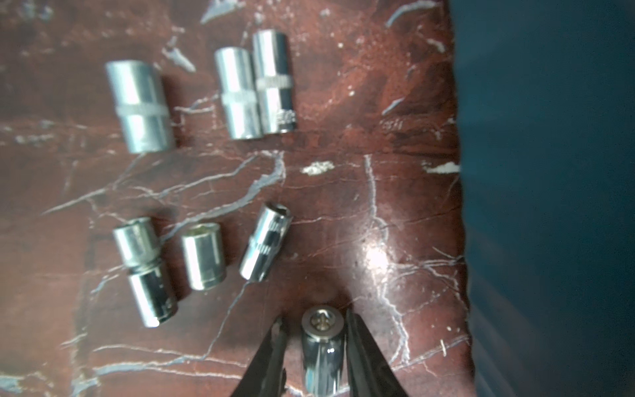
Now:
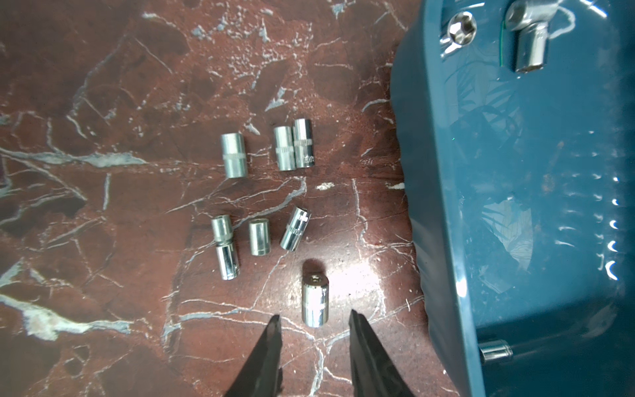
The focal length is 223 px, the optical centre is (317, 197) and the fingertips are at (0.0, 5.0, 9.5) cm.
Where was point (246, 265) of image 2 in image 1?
[190, 297]
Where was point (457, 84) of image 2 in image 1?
out of view
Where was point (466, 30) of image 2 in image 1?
out of view
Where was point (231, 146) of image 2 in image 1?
[128, 88]
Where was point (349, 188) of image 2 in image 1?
[360, 172]
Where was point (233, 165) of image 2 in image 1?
[139, 128]
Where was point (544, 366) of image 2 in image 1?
out of view
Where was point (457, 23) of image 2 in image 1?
out of view
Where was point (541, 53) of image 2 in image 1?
out of view
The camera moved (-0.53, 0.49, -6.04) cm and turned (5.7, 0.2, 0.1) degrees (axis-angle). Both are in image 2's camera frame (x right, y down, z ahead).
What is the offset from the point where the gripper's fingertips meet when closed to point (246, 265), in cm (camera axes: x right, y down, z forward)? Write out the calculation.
In image 1: (190, 297)
Lens distortion: small
Without the rotation = (190, 297) rotated by (-5.7, -0.2, -0.1) degrees = (183, 325)
Shift in x = 183 − 246 = -63 px
Pixels from centre = 183 − 317 = -134 px
Depth = (focal length × move right − pixels from centre × move ahead) ÷ shift = (223 × (-0.53) − (-134) × (-6.04)) ÷ (-63) = (-118.19 − 809.36) ÷ (-63) = -927.55 ÷ (-63) = 14.7 cm
Right of the camera ≈ -4.7 cm
Down from the camera ≈ 4.2 cm
Offset = (right, down, depth) − fingertips = (-4.7, 4.2, 14.7) − (0.0, 5.0, 9.5) = (-4.7, -0.8, 5.2) cm
Is that point where the fingertips would close? no
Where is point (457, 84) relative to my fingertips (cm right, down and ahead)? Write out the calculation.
In image 1: out of view, so can't triangulate
Depth ≈ 13.7 cm
Right of the camera ≈ 8.6 cm
Down from the camera ≈ -6.5 cm
Offset = (right, down, depth) − fingertips = (8.6, -6.5, 13.7) − (0.0, 5.0, 9.5) = (8.6, -11.5, 4.2) cm
Is that point where the fingertips would close? no
